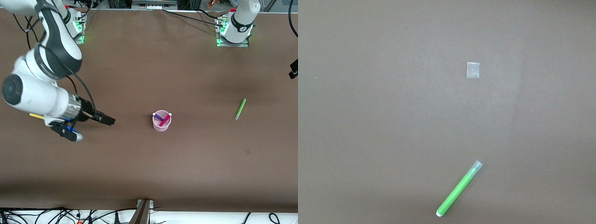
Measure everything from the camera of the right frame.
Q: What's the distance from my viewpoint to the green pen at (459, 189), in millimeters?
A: The depth is 600 mm.
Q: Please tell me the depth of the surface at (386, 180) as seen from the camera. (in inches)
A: Depth: 24.1 in.
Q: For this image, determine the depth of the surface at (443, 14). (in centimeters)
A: Around 62.0 cm.
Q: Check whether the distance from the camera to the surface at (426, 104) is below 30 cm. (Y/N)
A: N
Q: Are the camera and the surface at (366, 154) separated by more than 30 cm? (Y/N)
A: Y
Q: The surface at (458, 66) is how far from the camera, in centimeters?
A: Depth: 61.4 cm.
